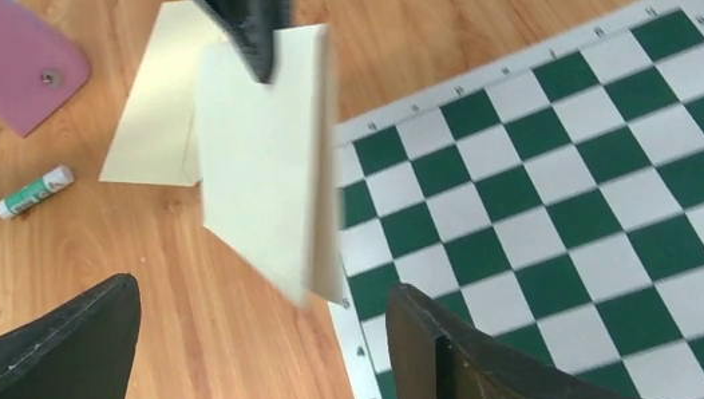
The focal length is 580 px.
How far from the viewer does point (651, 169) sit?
412mm

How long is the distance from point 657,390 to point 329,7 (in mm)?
409

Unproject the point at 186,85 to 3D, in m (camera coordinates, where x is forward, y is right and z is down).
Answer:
(0.560, -0.165, -0.114)

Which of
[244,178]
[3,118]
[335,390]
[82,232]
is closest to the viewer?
[244,178]

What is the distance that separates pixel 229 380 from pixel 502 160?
26.2cm

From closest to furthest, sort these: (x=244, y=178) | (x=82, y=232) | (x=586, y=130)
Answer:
(x=244, y=178) → (x=586, y=130) → (x=82, y=232)

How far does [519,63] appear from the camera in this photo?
47.4cm

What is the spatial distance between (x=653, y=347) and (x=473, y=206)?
14.3 centimetres

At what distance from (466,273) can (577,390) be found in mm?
338

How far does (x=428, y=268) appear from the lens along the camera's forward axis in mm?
420

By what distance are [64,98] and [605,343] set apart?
0.56 metres

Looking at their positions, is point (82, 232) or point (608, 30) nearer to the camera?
point (608, 30)

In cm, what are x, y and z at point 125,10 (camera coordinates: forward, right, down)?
(63.8, -26.0, -21.7)

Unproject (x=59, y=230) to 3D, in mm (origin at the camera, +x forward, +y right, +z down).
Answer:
(525, -283, 30)

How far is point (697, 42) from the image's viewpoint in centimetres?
44.5

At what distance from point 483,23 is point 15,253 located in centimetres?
48.3

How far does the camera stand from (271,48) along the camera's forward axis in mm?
205

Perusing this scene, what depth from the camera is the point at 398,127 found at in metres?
0.48

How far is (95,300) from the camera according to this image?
12.1 centimetres

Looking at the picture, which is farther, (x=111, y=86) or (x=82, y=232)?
(x=111, y=86)

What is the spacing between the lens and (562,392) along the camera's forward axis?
76mm

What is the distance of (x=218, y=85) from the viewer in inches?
10.02

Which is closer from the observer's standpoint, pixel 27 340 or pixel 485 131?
pixel 27 340
